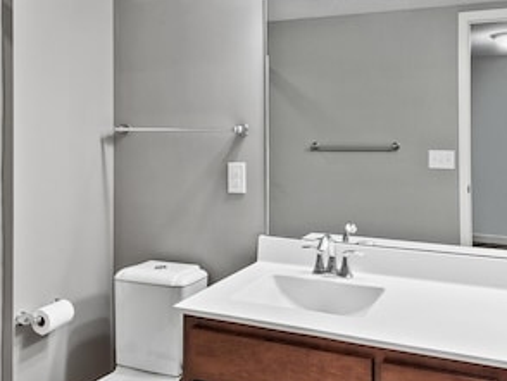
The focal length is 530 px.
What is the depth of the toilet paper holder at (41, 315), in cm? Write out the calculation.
Edges: (13, 325), (70, 308)
True size ≈ 23.0 cm
Size in the image = √((70 − 13)² + (325 − 308)²) = 59 px
Depth = focal length × true size / size in the image = 530 × 23.0 / 59 = 206.6 cm
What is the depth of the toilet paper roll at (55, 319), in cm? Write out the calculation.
Edges: (31, 328), (73, 305)
True size ≈ 19.0 cm
Size in the image = √((73 − 31)² + (328 − 305)²) = 48 px
Depth = focal length × true size / size in the image = 530 × 19.0 / 48 = 209.8 cm
